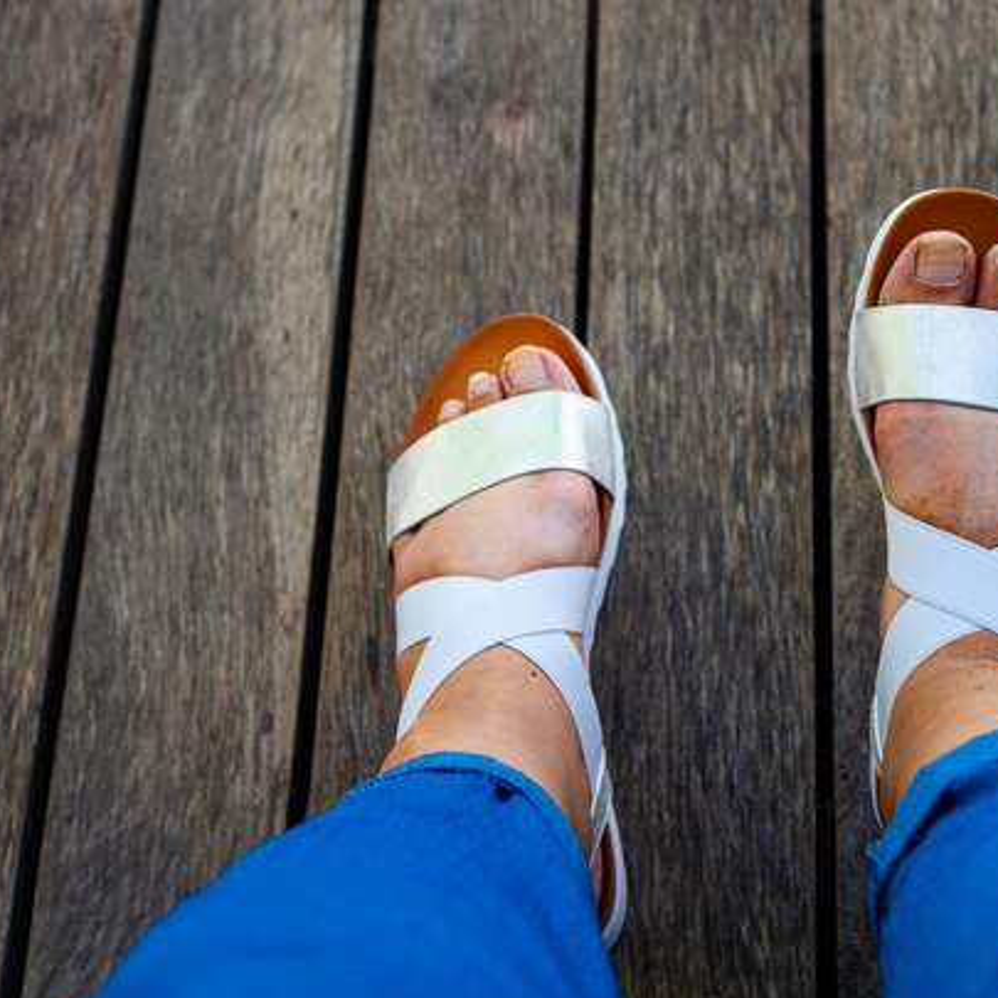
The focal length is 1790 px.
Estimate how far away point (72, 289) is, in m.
0.658
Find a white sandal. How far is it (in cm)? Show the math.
Pixel: (986, 383)
Edge pixels: (883, 826), (972, 190)
Size in pixels = sqrt((972 - 883)**2 + (826 - 190)**2) = 642 px
Physical size ~ 22.0 cm
Distance from the camera = focal length * physical size / size in pixels = 1790 * 22.0 / 642 = 61.3 cm
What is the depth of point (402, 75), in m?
0.672
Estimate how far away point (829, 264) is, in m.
0.648
